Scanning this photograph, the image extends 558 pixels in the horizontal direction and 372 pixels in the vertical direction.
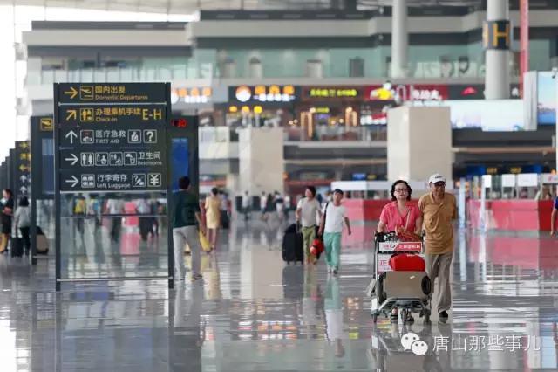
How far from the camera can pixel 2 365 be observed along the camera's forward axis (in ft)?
41.4

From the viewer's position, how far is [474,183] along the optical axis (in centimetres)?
5622

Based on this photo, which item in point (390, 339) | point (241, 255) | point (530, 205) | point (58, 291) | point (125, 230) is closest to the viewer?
point (390, 339)

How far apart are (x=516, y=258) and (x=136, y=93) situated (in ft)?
39.1

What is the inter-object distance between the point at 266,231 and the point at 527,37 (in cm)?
2672

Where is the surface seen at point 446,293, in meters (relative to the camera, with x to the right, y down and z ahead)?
(1.83, 1.17, 16.12)

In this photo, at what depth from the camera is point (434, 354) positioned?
12945mm

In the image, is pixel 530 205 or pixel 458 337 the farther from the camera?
pixel 530 205

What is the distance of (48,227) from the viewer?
37156 mm

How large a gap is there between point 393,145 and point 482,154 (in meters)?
14.5

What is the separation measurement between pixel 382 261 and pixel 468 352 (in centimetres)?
267

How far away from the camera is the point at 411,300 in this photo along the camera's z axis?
15250 mm

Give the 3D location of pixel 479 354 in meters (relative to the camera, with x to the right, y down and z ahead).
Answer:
(1.75, 1.47, 12.87)

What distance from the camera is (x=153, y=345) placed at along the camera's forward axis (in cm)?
1410

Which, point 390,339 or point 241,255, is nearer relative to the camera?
point 390,339

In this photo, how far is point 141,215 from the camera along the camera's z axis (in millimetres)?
22078

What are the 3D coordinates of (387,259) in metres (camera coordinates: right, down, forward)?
(1.14, 0.77, 15.57)

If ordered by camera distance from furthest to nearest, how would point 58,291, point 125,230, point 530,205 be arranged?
1. point 125,230
2. point 530,205
3. point 58,291

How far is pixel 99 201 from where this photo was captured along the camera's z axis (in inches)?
1075

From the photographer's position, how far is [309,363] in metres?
12.4

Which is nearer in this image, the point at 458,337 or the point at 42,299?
the point at 458,337

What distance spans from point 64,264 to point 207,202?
29.3ft

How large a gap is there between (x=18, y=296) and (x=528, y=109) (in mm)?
48100
